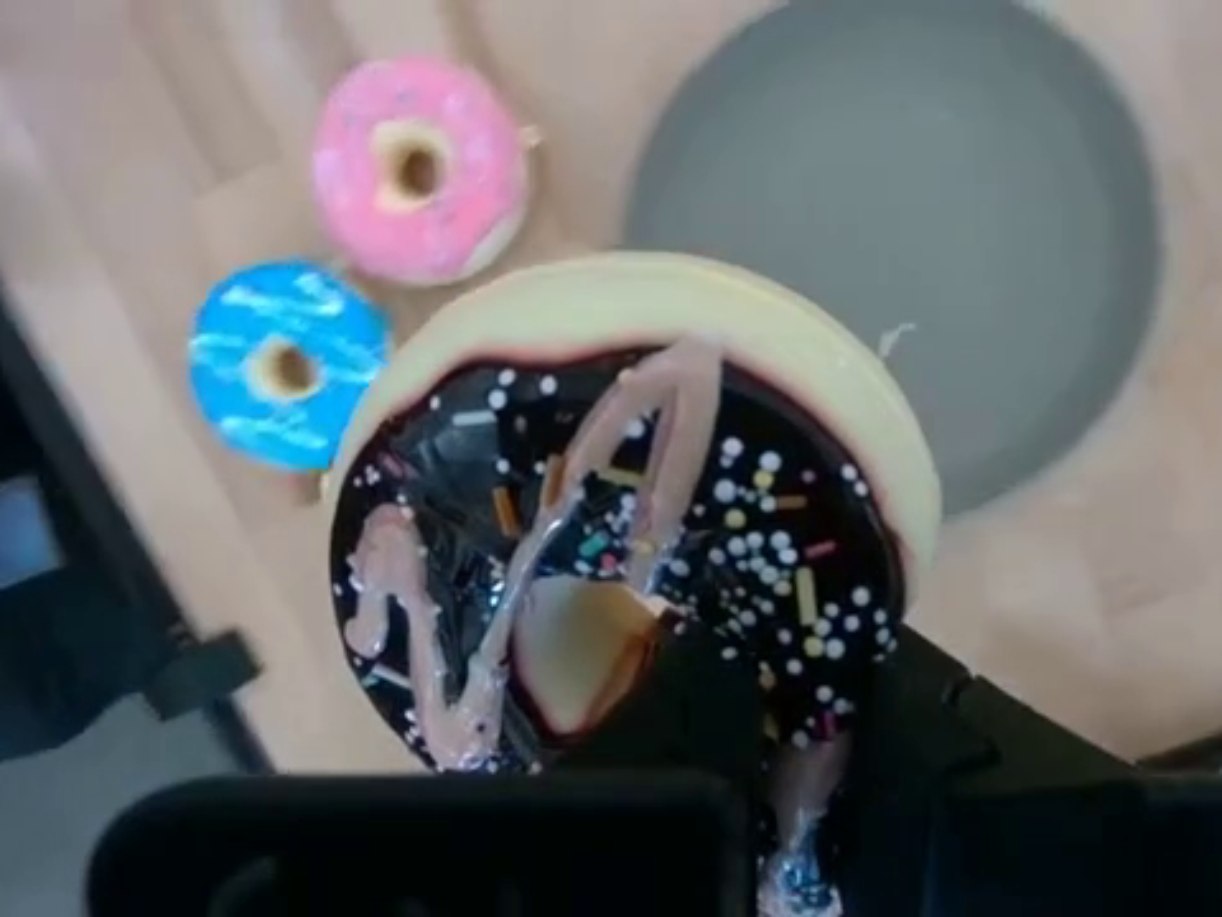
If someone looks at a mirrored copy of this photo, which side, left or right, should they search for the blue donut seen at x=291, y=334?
right

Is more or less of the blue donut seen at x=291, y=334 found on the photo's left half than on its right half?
more

